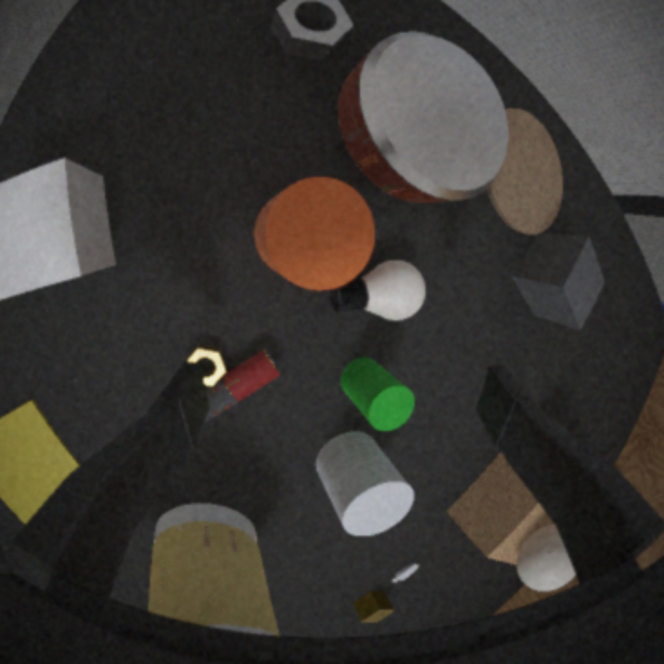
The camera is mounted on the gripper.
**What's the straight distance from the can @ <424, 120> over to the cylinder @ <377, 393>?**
The cylinder @ <377, 393> lies at a distance from the can @ <424, 120> of about 12 centimeters.

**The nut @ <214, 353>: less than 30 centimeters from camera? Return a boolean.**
True

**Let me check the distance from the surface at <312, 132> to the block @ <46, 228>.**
As the crow flies, the surface at <312, 132> to the block @ <46, 228> is 12 centimeters.

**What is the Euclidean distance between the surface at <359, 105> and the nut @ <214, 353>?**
A string stretched from the surface at <359, 105> to the nut @ <214, 353> would measure 12 centimeters.

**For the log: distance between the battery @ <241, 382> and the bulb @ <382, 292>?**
The distance of the battery @ <241, 382> from the bulb @ <382, 292> is about 7 centimeters.

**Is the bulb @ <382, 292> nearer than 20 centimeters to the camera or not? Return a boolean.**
True

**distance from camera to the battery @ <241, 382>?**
The battery @ <241, 382> is at a depth of 15 centimeters.

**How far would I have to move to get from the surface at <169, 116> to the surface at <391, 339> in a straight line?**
The real-world distance between the surface at <169, 116> and the surface at <391, 339> is approximately 16 centimeters.

